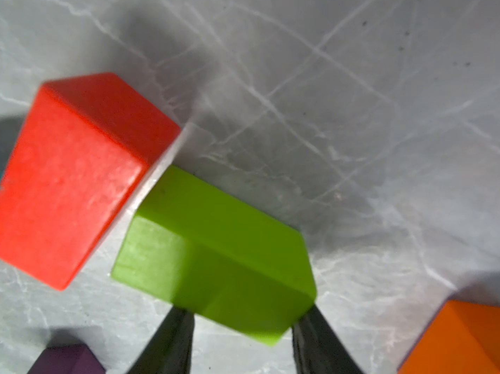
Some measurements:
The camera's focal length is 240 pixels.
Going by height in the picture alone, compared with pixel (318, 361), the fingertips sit higher.
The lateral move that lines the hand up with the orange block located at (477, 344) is 3.9 in right.
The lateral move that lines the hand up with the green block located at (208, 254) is 0.3 in left.
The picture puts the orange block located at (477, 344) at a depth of 3.8 in.
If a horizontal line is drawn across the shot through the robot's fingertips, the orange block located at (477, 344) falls below it.
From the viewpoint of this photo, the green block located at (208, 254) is 2.8 in away.
